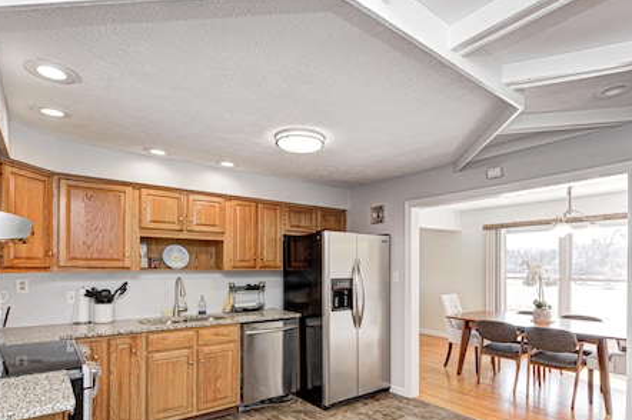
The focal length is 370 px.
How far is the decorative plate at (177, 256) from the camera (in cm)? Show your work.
Edges: (161, 256), (190, 256)
Actual size ≈ 28.4 cm
Size in the image = 190 − 161 = 29 px
Distance from the camera = focal length × actual size / size in the image = 370 × 28.4 / 29 = 362.3 cm
